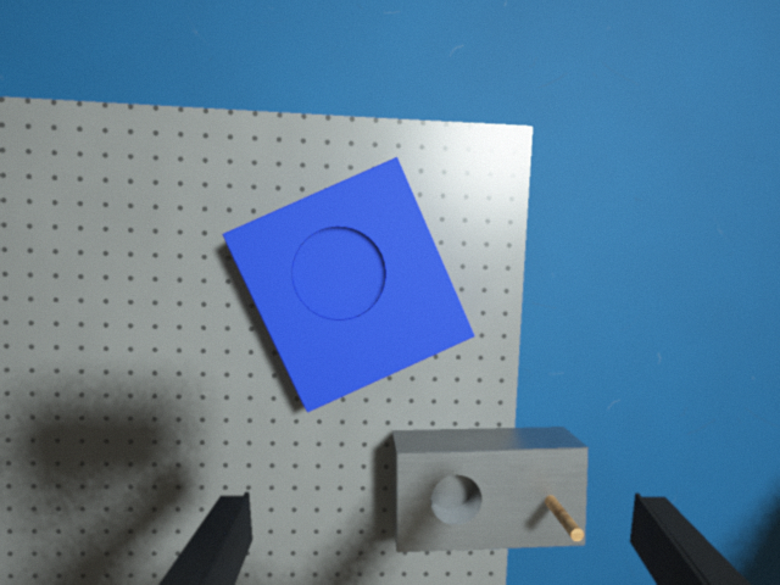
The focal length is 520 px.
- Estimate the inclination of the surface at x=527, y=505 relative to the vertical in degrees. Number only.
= 90
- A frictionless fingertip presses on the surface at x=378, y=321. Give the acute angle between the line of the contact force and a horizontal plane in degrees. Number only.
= 90
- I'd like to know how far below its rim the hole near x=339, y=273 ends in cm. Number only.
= 0.4
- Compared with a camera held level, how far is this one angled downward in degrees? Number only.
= 84
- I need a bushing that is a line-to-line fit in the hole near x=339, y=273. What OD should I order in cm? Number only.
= 3.9
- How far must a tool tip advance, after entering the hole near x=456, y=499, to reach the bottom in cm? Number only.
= 1.4
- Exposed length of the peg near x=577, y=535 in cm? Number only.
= 2.7
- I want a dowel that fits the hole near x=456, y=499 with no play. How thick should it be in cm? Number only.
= 2.2
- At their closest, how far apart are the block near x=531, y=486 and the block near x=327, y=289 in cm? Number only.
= 3.0
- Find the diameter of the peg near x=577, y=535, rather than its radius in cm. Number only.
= 0.5
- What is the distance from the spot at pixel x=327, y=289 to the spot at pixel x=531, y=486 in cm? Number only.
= 12.3
